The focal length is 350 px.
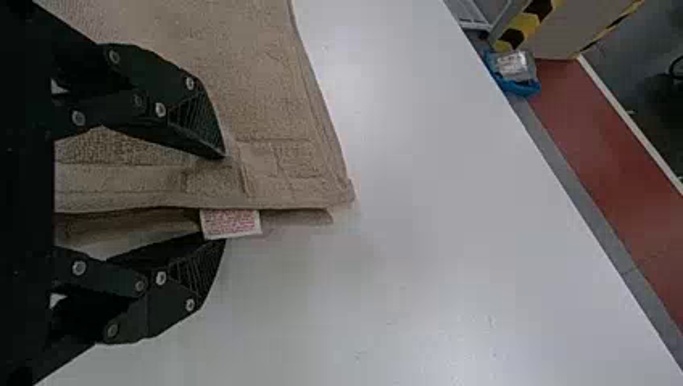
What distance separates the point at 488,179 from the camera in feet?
1.015

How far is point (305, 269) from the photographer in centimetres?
21.2

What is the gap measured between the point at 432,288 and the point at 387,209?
0.063 m

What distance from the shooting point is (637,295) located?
5.009 feet

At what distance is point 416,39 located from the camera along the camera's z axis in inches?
14.66

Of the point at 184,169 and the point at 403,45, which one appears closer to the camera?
the point at 184,169

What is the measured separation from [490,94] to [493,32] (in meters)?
2.011

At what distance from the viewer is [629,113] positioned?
2.387 m

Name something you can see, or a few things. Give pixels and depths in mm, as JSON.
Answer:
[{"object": "white label", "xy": [232, 222], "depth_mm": 194}, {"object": "towel", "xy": [266, 103], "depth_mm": 247}]

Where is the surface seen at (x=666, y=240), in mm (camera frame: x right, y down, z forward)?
(1672, 257, 1816)

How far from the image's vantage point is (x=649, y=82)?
2.795 m

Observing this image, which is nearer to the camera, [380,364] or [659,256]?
[380,364]

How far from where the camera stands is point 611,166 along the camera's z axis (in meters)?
1.967

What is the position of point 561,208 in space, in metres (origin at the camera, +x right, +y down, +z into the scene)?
(0.202, 0.016, 0.327)

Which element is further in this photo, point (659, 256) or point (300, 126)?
point (659, 256)

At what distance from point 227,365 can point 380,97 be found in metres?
0.235

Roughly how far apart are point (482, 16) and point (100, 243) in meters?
2.358

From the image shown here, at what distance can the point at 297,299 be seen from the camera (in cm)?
20.2
